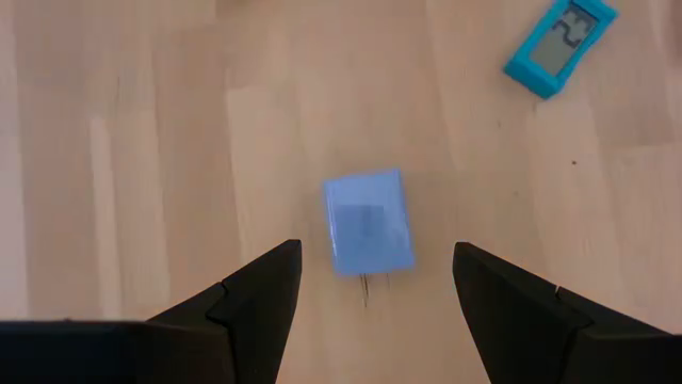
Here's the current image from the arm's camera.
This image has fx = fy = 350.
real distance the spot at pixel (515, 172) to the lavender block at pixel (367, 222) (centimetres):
10.8
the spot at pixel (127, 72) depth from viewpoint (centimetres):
22.9
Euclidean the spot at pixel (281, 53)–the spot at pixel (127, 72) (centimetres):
10.5
